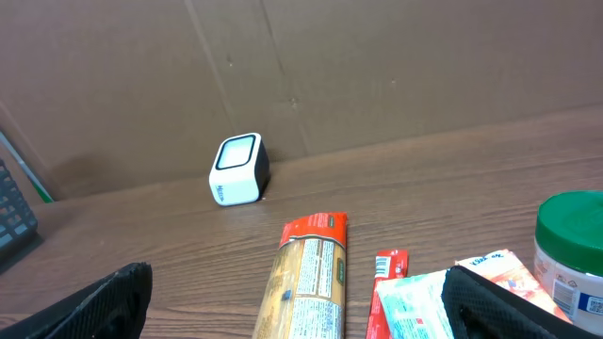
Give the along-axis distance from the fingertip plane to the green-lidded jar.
8.7cm
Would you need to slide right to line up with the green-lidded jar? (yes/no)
Yes
